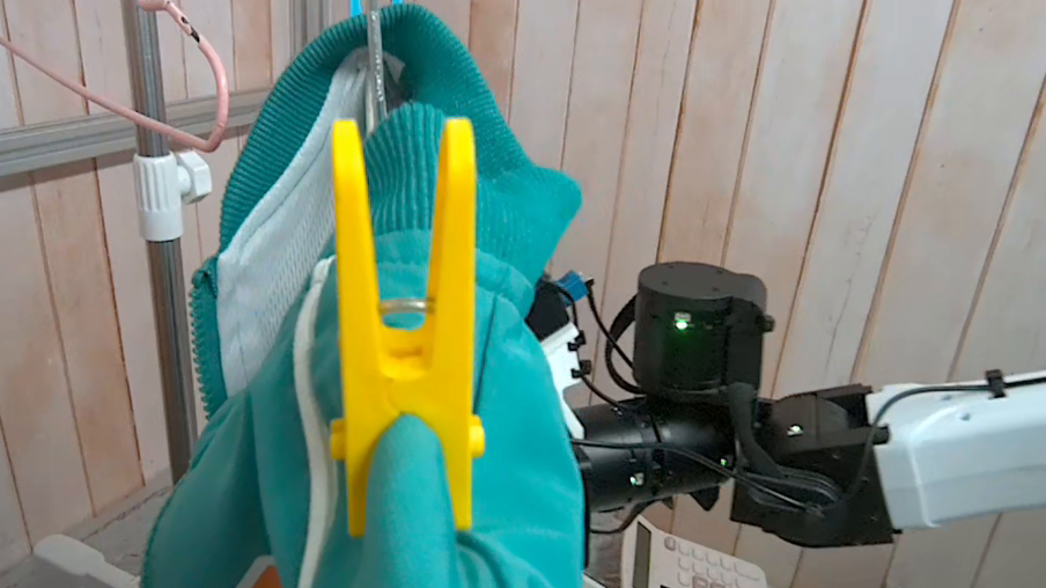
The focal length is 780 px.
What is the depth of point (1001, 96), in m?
0.631
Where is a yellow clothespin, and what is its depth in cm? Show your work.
Pixel: (402, 346)
Opposite edges: (340, 329), (474, 326)
Size in pixels = √((474 − 340)² + (329 − 326)²) = 134 px
Actual size ≈ 1.7 cm
Depth = focal length × actual size ÷ size in pixels = 780 × 1.7 ÷ 134 = 9.9 cm
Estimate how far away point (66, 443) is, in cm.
78.7
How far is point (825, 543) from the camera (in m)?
0.411
